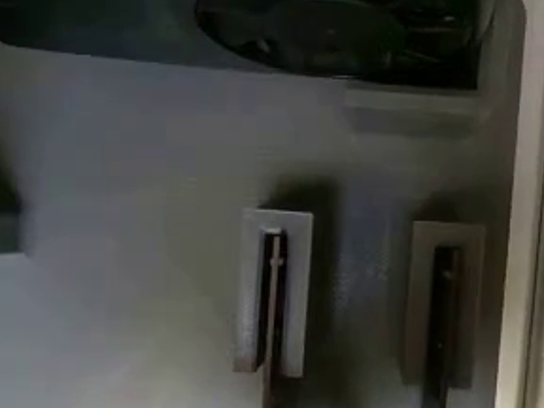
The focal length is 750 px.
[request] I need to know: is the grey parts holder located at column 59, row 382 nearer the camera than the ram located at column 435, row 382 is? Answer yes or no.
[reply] no
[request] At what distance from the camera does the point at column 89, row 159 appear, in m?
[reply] approximately 0.186 m
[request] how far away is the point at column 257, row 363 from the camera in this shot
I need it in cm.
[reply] approximately 16.4 cm
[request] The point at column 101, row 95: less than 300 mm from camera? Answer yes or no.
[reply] yes
